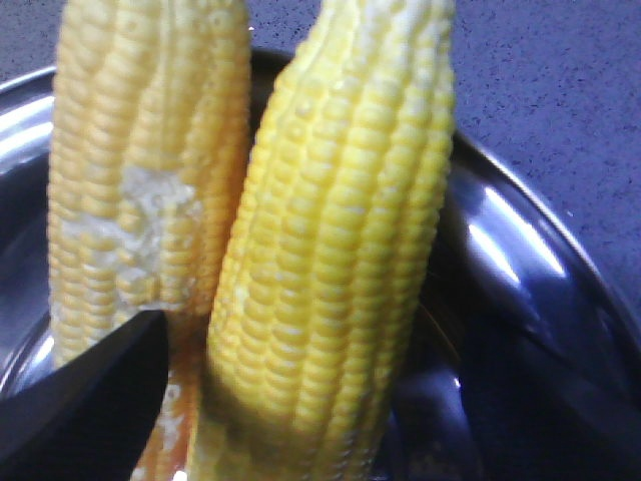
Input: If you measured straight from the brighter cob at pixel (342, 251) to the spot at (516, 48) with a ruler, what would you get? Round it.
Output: 0.24 meters
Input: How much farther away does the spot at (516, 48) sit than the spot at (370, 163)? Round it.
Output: 0.19 meters
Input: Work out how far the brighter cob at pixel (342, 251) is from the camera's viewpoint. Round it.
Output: 0.09 meters
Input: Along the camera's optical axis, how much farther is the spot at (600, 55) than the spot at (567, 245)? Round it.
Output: 0.17 meters
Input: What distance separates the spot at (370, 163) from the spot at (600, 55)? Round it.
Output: 0.25 meters
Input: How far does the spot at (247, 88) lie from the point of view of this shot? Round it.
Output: 0.11 meters
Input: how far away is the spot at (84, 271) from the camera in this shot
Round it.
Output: 0.12 meters
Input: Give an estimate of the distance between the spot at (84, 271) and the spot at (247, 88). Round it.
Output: 0.06 meters
